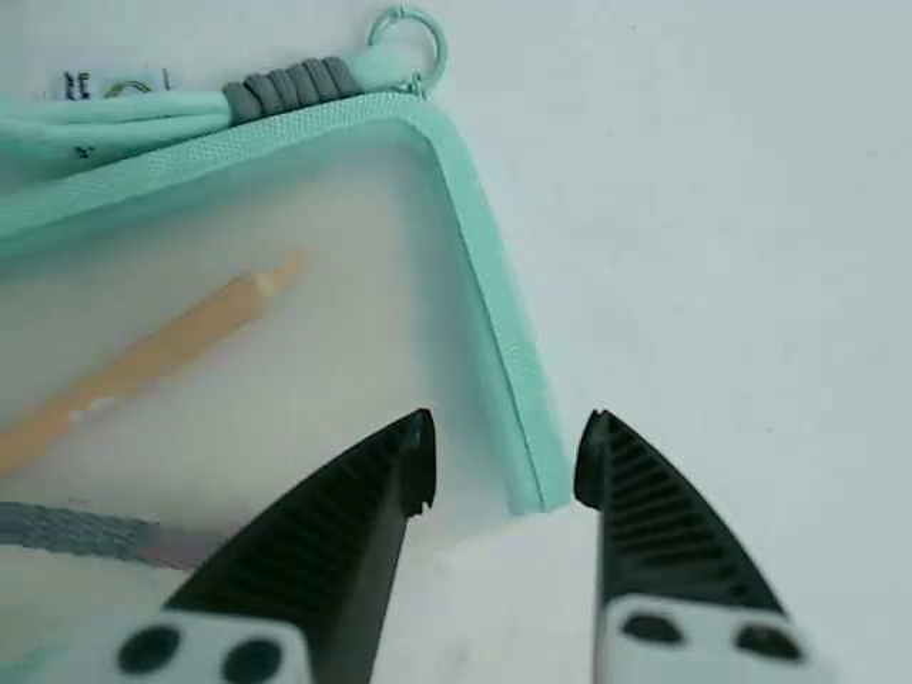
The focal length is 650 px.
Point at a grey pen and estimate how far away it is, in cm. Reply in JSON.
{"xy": [71, 527], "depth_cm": 19.3}
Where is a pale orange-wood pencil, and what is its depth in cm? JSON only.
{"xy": [157, 356], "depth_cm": 19.0}
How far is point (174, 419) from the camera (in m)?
0.197
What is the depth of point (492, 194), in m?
0.196
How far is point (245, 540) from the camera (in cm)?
9.6
